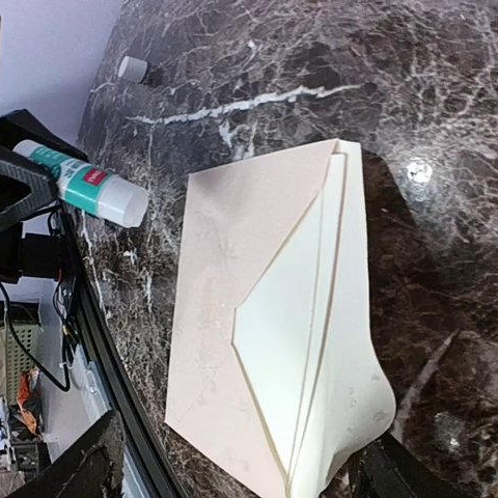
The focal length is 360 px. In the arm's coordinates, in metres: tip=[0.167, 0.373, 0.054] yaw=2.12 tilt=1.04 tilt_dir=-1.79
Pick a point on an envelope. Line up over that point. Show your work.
Envelope: at (279, 389)
Spot straight below the gripper: (328, 403)
Error right in the image ≈ -0.024 m
Error up in the image ≈ 0.003 m
Image right, in the arm's axes = (cos(yaw), sin(yaw)) = (cos(2.12), sin(2.12)) = (-0.522, 0.853)
Image up, in the arm's axes = (-sin(yaw), cos(yaw)) = (-0.853, -0.522)
Move = error right · image right + error up · image up = -0.024 · (-0.522, 0.853) + 0.003 · (-0.853, -0.522) = (0.010, -0.022) m
Goal = tip + move = (0.167, 0.373) + (0.010, -0.022) = (0.177, 0.351) m
Length of the move = √(0.010² + (-0.022)²) = 0.024 m
Lined up already (within 0.02 m)? 0.024 ≥ 0.02, so no
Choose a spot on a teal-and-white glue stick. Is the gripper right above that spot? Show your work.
Teal-and-white glue stick: at (90, 189)
Spot straight below the gripper: (328, 403)
Error right in the image ≈ -0.080 m
Error up in the image ≈ 0.092 m
Image right, in the arm's axes = (cos(yaw), sin(yaw)) = (cos(2.12), sin(2.12)) = (-0.522, 0.853)
Image up, in the arm's axes = (-sin(yaw), cos(yaw)) = (-0.853, -0.522)
Move = error right · image right + error up · image up = -0.080 · (-0.522, 0.853) + 0.092 · (-0.853, -0.522) = (-0.037, -0.116) m
Goal = tip + move = (0.167, 0.373) + (-0.037, -0.116) = (0.130, 0.257) m
Length of the move = √((-0.037)² + (-0.116)²) = 0.122 m
Lined up (within 0.02 m)? 0.122 ≥ 0.02, so no
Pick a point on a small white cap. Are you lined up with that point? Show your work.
Small white cap: at (132, 70)
Spot straight below the gripper: (328, 403)
Error right in the image ≈ -0.190 m
Error up in the image ≈ 0.265 m
Image right, in the arm's axes = (cos(yaw), sin(yaw)) = (cos(2.12), sin(2.12)) = (-0.522, 0.853)
Image up, in the arm's axes = (-sin(yaw), cos(yaw)) = (-0.853, -0.522)
Move = error right · image right + error up · image up = -0.190 · (-0.522, 0.853) + 0.265 · (-0.853, -0.522) = (-0.127, -0.300) m
Goal = tip + move = (0.167, 0.373) + (-0.127, -0.300) = (0.040, 0.073) m
Length of the move = √((-0.127)² + (-0.300)²) = 0.326 m
Lined up (within 0.02 m)? 0.326 ≥ 0.02, so no
